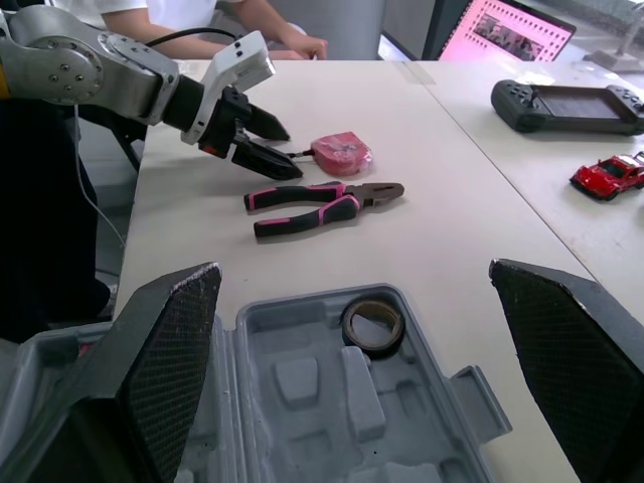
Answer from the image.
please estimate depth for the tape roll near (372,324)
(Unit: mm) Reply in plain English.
In camera coordinates, the tape roll near (372,324) has a depth of 279mm.
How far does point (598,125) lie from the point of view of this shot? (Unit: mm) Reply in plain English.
The range from the camera to point (598,125) is 507mm.
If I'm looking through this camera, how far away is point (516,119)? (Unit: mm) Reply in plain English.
The depth of point (516,119) is 503mm.
